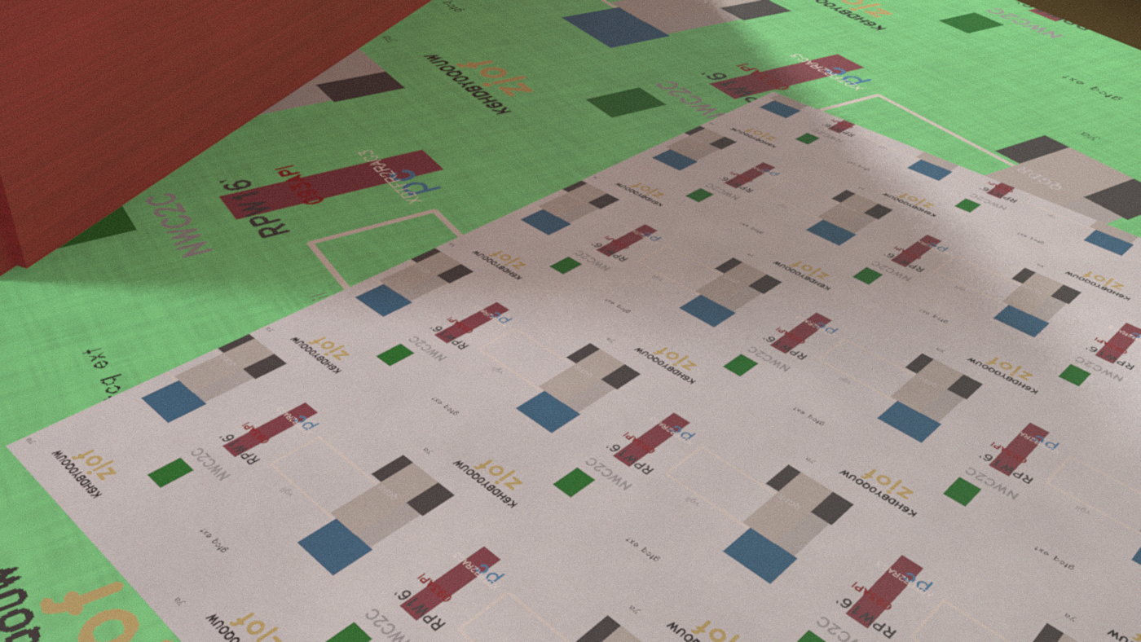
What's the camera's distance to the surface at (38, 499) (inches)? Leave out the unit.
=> 9.2
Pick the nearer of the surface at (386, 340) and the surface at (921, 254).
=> surface at (386, 340)
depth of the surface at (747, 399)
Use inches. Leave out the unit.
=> 10.7
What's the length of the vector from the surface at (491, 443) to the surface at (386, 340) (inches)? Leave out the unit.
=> 1.9
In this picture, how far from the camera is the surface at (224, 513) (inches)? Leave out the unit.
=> 9.1
